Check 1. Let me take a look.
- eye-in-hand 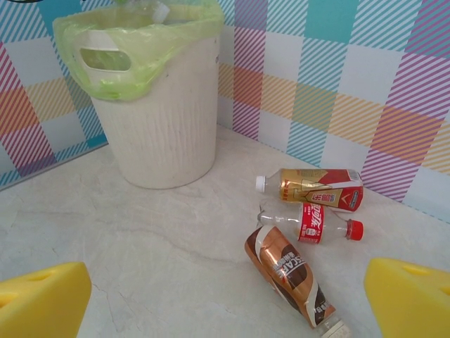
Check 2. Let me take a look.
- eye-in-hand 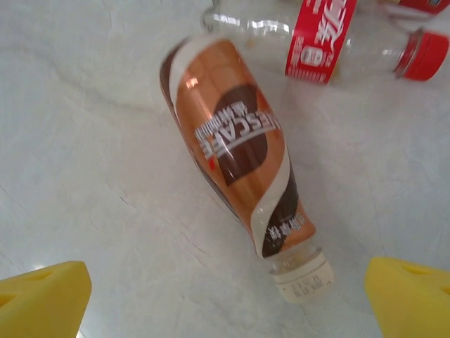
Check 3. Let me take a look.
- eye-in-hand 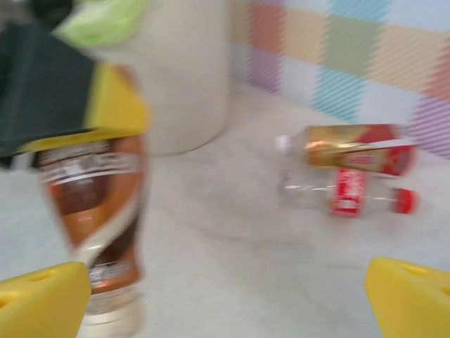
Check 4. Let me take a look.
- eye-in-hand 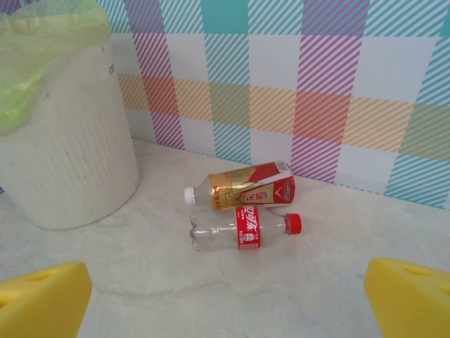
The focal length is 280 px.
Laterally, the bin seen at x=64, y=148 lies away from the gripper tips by 22.5 cm left.
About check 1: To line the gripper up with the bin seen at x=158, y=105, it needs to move 10.3 cm left.
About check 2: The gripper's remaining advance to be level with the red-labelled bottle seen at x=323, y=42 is 12.0 cm.
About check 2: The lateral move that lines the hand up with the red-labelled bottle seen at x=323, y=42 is 6.1 cm right.
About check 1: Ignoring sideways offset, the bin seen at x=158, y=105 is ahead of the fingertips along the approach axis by 36.8 cm.
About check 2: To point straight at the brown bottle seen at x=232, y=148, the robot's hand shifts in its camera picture up.
